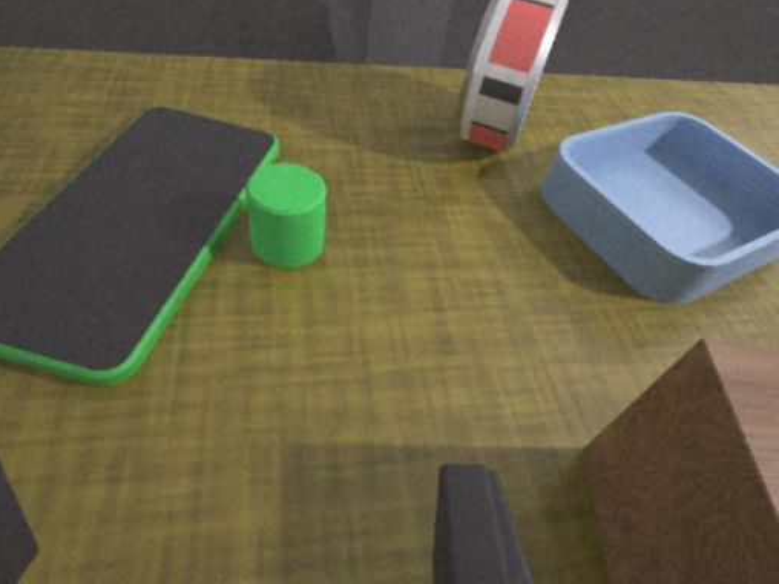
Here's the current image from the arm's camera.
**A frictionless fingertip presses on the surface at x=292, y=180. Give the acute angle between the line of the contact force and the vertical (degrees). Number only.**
0

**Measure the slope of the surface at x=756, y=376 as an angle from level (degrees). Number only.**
0

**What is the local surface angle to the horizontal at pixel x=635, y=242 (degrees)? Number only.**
90

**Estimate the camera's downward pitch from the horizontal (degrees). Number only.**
50

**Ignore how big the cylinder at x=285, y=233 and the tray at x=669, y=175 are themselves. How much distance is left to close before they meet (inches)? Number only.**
5.0

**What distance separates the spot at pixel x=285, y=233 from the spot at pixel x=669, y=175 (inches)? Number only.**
9.4

